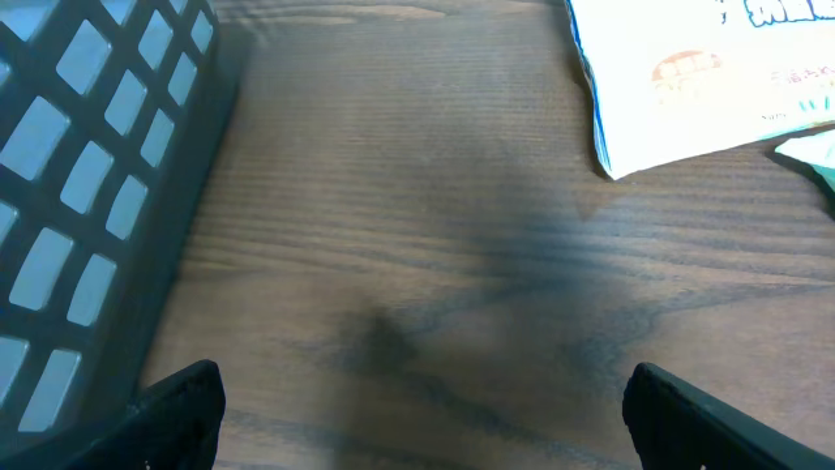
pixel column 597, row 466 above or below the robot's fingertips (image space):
below
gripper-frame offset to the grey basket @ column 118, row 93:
12 centimetres left, 5 centimetres up, 10 centimetres forward
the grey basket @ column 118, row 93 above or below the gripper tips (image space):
above
